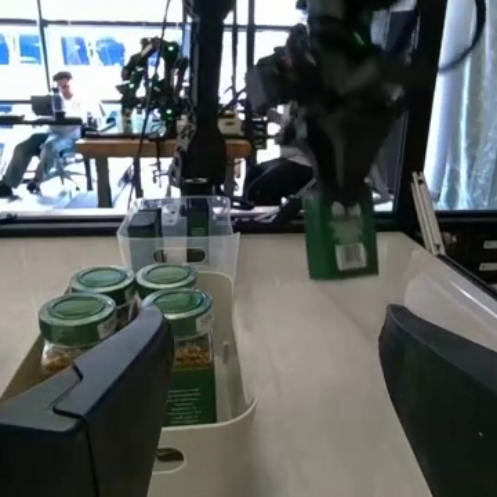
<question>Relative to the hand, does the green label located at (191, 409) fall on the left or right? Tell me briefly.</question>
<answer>My answer: left.</answer>
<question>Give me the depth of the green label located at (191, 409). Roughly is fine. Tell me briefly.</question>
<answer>Approximately 29 cm.</answer>
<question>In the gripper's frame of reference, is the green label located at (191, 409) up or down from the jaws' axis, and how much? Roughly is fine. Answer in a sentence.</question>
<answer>You'd move 14 cm down.</answer>
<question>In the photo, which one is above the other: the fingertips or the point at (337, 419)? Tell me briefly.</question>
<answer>In the photo, the fingertips are above the point at (337, 419).</answer>
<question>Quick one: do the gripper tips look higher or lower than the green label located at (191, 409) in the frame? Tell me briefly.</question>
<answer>In the frame, the gripper tips appear higher than the green label located at (191, 409).</answer>
